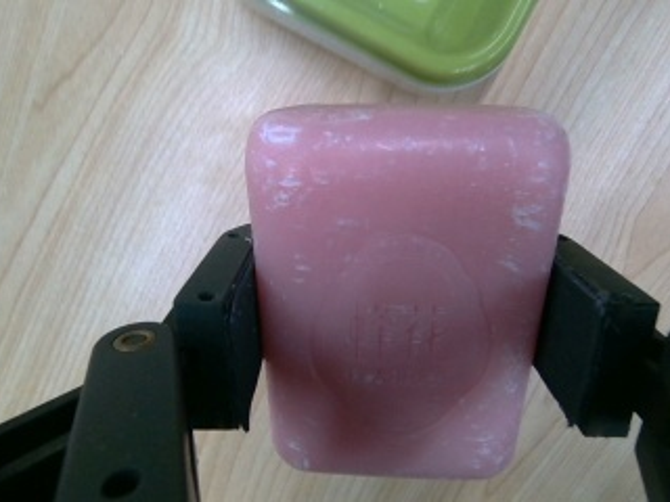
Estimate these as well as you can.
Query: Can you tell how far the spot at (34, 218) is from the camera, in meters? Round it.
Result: 0.17 m
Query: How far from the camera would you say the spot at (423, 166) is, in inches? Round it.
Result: 3 in
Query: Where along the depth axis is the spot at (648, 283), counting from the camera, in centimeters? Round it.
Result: 18 cm
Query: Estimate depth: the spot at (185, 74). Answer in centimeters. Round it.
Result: 16 cm
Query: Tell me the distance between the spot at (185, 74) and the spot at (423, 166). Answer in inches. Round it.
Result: 5 in
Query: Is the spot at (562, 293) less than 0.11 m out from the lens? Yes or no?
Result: yes
